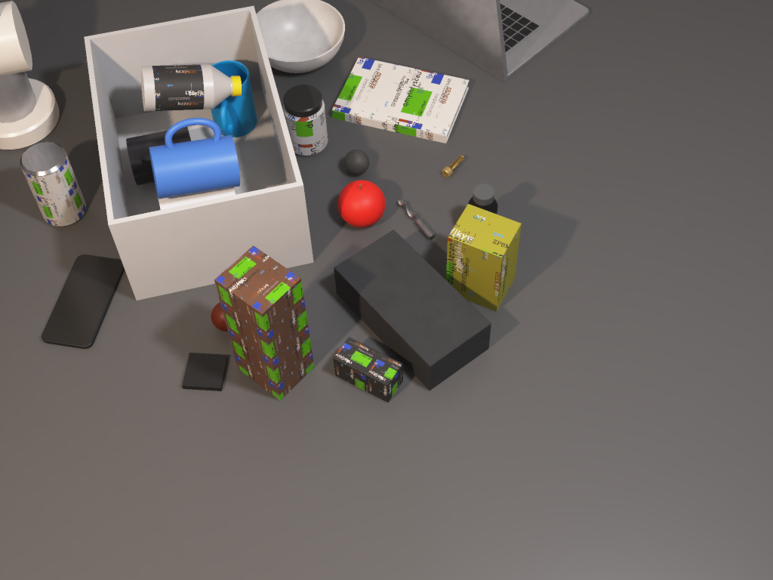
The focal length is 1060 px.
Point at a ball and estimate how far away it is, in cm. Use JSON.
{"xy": [356, 162], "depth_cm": 162.0}
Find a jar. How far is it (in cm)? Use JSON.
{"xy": [306, 119], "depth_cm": 160.9}
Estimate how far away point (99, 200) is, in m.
1.633
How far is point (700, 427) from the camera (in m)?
1.380
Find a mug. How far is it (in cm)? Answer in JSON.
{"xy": [195, 162], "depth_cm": 145.9}
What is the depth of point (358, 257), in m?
1.476
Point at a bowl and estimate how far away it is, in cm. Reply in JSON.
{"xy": [300, 34], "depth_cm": 183.5}
